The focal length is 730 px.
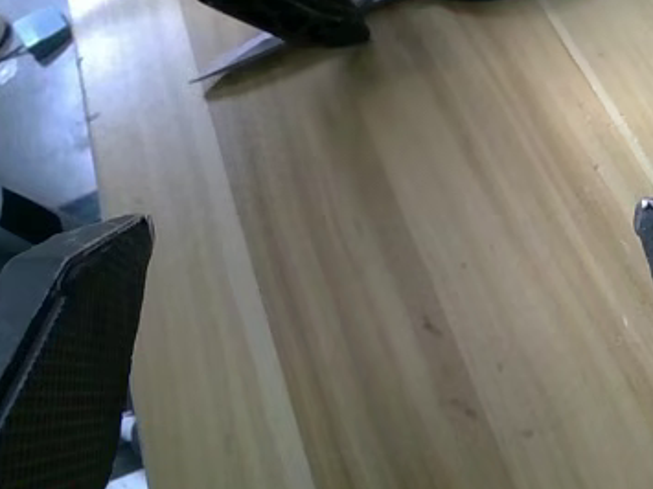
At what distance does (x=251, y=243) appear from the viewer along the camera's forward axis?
27.1 cm

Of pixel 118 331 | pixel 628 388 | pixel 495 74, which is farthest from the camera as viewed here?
pixel 495 74

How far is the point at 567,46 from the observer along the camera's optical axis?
0.852 ft

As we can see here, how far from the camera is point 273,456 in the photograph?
240mm

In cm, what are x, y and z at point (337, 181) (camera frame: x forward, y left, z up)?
(27.0, -0.4, 2.4)

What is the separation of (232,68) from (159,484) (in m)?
0.17

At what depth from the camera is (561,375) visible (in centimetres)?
22.1

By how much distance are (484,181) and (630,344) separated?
71 mm

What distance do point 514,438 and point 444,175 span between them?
91 millimetres

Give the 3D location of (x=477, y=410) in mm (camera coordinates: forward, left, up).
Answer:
(225, -46, -50)

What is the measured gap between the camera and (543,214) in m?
0.24

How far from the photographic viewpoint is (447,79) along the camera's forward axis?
27.0cm

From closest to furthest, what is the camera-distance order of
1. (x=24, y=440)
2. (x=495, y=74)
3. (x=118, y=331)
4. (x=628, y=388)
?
(x=24, y=440), (x=118, y=331), (x=628, y=388), (x=495, y=74)

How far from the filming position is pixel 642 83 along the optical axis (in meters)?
0.24

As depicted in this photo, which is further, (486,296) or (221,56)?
(221,56)

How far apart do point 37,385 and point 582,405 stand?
0.18 metres

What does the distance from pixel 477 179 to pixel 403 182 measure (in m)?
0.03

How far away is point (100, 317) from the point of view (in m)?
0.08

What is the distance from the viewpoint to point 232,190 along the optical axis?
28.3 cm

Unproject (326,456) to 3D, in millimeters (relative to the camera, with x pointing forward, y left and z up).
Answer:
(235, 0, -66)

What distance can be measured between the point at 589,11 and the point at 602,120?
4.7cm

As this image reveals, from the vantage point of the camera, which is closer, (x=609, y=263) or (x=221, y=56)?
(x=609, y=263)
